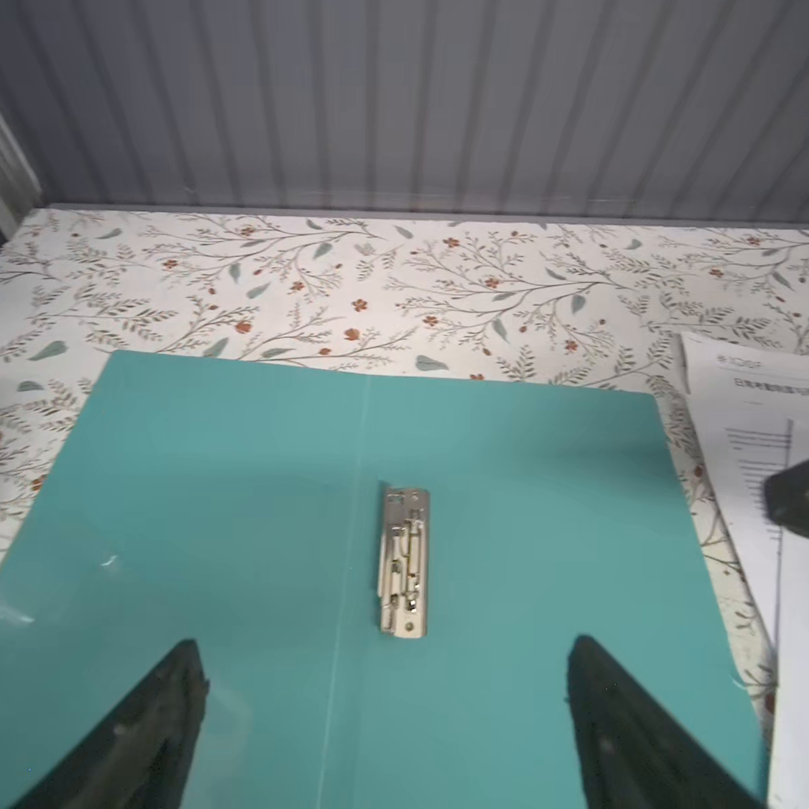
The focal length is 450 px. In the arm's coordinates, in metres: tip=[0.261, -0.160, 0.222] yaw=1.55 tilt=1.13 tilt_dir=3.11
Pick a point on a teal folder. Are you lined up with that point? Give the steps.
Teal folder: at (201, 529)
Where the gripper would land if it went straight down: (364, 743)
Offset right in the image ≈ -0.121 m
Offset up in the image ≈ 0.120 m
Image right, in the arm's axes = (cos(yaw), sin(yaw)) = (cos(1.55), sin(1.55)) = (0.021, 1.000)
Image up, in the arm's axes = (-sin(yaw), cos(yaw)) = (-1.000, 0.021)
Move = offset right · image right + offset up · image up = -0.121 · (0.021, 1.000) + 0.120 · (-1.000, 0.021) = (-0.123, -0.118) m
Target = tip + move = (0.261, -0.160) + (-0.123, -0.118) = (0.138, -0.278) m
Distance to move = √((-0.123)² + (-0.118)²) = 0.170 m
Lined up (within 0.02 m)? 0.170 ≥ 0.02, so no
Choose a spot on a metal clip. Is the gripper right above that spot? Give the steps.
Metal clip: at (403, 546)
Where the gripper would land if it went straight down: (364, 743)
Offset right in the image ≈ 0.026 m
Offset up in the image ≈ 0.108 m
Image right, in the arm's axes = (cos(yaw), sin(yaw)) = (cos(1.55), sin(1.55)) = (0.021, 1.000)
Image up, in the arm's axes = (-sin(yaw), cos(yaw)) = (-1.000, 0.021)
Move = offset right · image right + offset up · image up = 0.026 · (0.021, 1.000) + 0.108 · (-1.000, 0.021) = (-0.107, 0.028) m
Target = tip + move = (0.261, -0.160) + (-0.107, 0.028) = (0.154, -0.132) m
Distance to move = √((-0.107)² + 0.028²) = 0.111 m
Lined up (within 0.02 m)? 0.111 ≥ 0.02, so no
